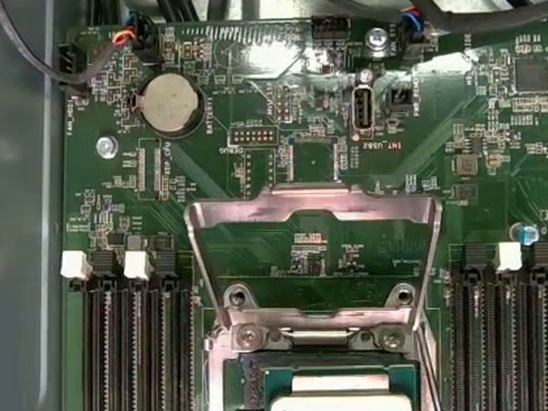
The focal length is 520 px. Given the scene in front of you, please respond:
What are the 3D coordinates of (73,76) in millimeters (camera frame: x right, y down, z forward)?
(-65, -42, 171)

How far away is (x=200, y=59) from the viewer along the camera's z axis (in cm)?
18.3

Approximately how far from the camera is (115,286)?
17.0cm

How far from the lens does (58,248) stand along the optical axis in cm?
18.3

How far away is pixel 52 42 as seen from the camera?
0.182 metres

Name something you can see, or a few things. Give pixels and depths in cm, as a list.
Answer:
- cpu cover (311, 242): 17.5 cm

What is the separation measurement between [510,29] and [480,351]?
0.109 m

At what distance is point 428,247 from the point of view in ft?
0.556

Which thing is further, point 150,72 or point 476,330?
point 150,72

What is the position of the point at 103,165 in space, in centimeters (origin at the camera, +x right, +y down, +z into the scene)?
(-6.0, -1.4, 18.5)

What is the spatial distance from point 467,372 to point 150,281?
0.108 metres

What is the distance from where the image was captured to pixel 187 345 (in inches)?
6.92

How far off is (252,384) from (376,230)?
66 mm

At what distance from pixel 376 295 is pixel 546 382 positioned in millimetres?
60

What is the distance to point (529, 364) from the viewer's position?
0.528 feet

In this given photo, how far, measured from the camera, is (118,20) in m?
0.203

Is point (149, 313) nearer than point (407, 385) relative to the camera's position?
No
